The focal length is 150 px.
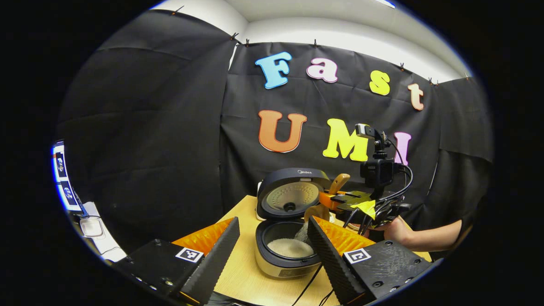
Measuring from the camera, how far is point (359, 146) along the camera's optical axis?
35.20 inches

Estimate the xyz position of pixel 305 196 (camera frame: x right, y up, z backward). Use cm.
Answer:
(10.1, -15.1, -43.1)

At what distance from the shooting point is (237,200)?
3.482 ft

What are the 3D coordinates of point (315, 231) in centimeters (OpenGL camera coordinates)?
(3.9, -8.2, -11.5)

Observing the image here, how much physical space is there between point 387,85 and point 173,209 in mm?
1802

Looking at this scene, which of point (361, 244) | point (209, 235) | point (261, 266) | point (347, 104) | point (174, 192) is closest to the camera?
point (361, 244)

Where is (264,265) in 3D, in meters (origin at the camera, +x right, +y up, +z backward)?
(-0.026, -0.349, -0.295)

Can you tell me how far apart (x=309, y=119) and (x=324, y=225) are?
898mm

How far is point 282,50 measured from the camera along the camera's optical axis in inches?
33.63

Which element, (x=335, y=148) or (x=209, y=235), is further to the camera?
(x=335, y=148)

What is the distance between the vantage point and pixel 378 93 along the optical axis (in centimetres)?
78.5

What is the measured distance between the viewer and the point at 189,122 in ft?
2.533

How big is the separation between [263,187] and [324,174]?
17.0cm

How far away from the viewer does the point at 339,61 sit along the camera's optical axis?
79.9cm

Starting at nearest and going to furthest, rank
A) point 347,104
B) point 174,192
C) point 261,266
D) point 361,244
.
1. point 361,244
2. point 261,266
3. point 174,192
4. point 347,104

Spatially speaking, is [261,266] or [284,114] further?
[284,114]

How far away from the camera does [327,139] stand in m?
0.927

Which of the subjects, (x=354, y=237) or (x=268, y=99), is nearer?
(x=354, y=237)

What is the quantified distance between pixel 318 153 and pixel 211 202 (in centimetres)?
85.1

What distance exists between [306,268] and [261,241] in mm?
160

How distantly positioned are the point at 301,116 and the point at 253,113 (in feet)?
1.057

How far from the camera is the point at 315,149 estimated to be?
0.946 meters

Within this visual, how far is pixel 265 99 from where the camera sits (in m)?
0.949
